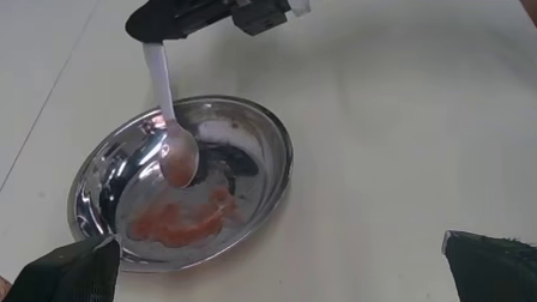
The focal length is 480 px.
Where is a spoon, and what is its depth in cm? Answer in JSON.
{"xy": [179, 152], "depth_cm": 31.7}
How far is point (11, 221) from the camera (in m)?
0.33
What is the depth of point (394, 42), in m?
0.35
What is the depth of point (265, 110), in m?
0.29
